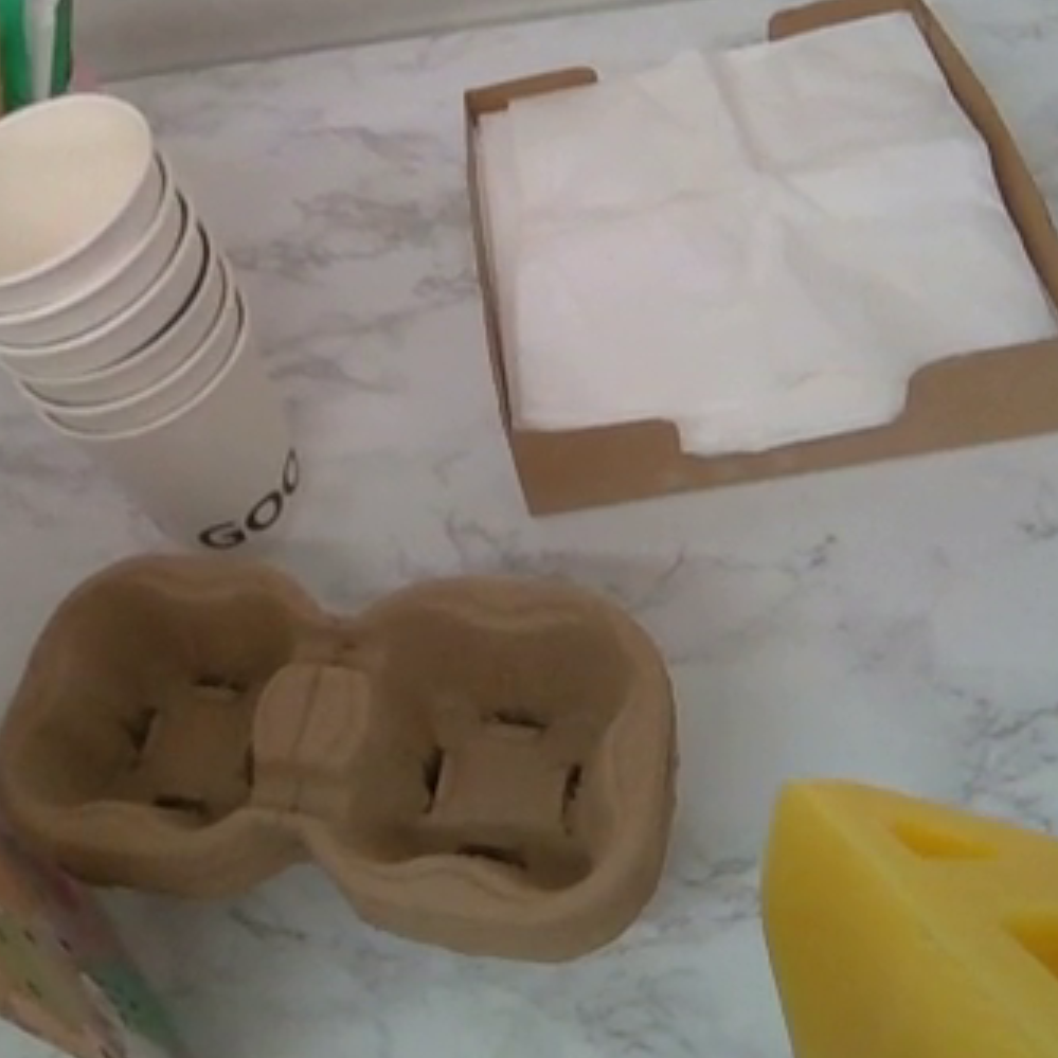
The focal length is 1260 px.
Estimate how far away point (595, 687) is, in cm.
39.0
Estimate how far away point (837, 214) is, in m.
0.498
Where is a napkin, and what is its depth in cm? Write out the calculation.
Location: (738, 236)
Edge pixels: (497, 298), (994, 195)
Size in pixels = sqrt((994 - 497)**2 + (298 - 195)**2) = 508 px
Physical size ~ 19.7 cm
Depth = focal length * physical size / size in pixels = 1260 * 19.7 / 508 = 48.9 cm
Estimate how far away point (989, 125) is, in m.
0.497
